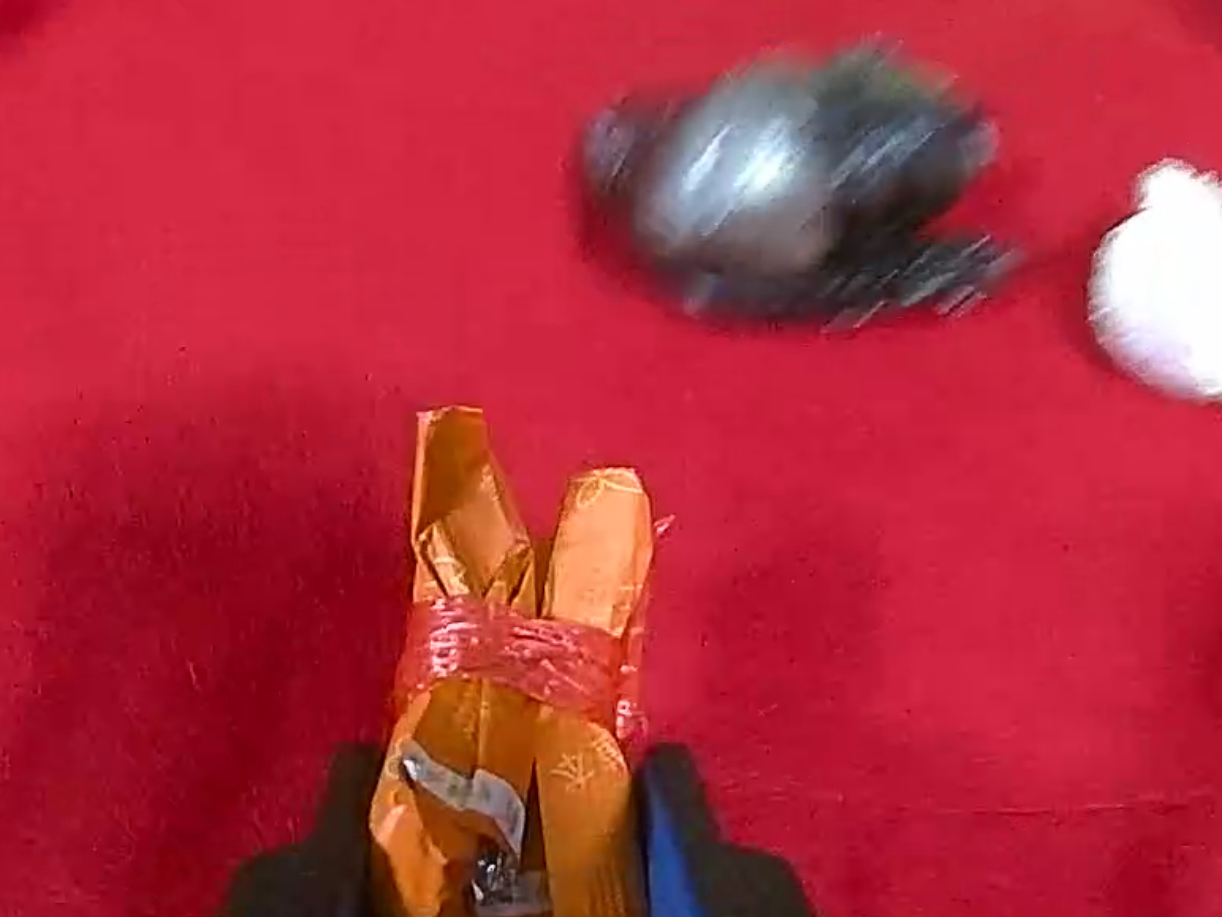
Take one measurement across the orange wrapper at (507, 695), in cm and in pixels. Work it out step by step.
Physical span ≈ 2.9 cm
Edge pixels: (395, 693), (636, 698)
Span in the image = √((636 - 395)² + (698 - 693)²) = 241 px
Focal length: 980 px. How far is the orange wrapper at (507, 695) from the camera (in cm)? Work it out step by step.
Depth = focal length · physical span / span in the image = 980 · 2.9 / 241 = 11.8 cm
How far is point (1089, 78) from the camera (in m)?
0.298
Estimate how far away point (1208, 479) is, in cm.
19.2
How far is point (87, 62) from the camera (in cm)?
30.3
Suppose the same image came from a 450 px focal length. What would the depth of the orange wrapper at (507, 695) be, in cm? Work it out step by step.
Depth = focal length · physical span / span in the image = 450 · 2.9 / 241 = 5.4 cm
